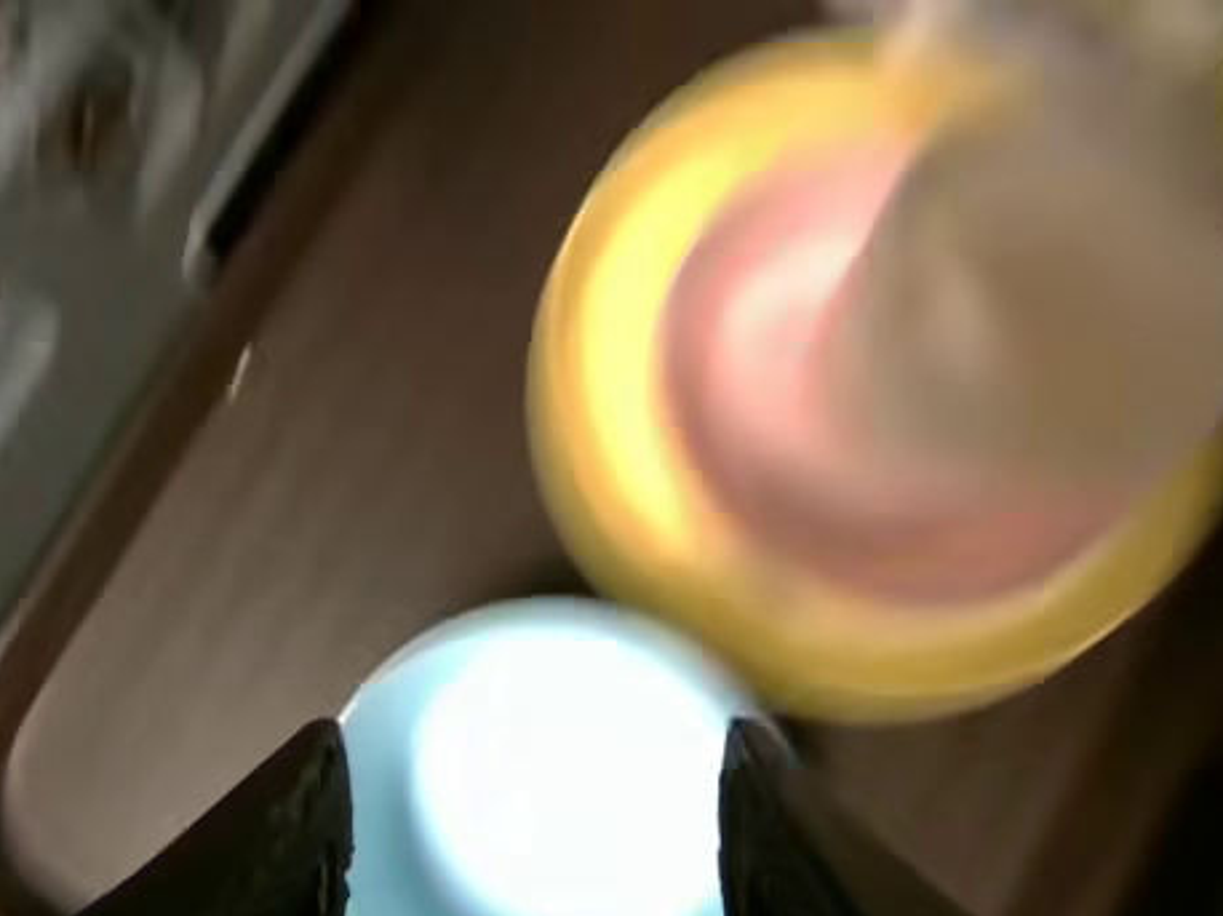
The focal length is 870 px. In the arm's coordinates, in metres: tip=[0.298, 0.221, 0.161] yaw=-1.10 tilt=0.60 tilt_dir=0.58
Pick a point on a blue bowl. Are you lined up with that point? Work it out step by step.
Blue bowl: at (546, 773)
Spot straight below the gripper: (565, 693)
Error right in the picture ≈ -0.006 m
Error up in the picture ≈ -0.022 m
Picture right, in the arm's axes = (cos(yaw), sin(yaw)) = (cos(-1.10), sin(-1.10)) = (0.454, -0.891)
Picture up, in the arm's axes = (-sin(yaw), cos(yaw)) = (0.891, 0.454)
Move = error right × picture right + error up × picture up = -0.006 × (0.454, -0.891) + (-0.022) × (0.891, 0.454) = (-0.022, -0.005) m
Target = tip + move = (0.298, 0.221) + (-0.022, -0.005) = (0.276, 0.216) m
Length of the move = √((-0.022)² + (-0.005)²) = 0.023 m
Lined up (within 0.02 m)? 0.023 ≥ 0.02, so no
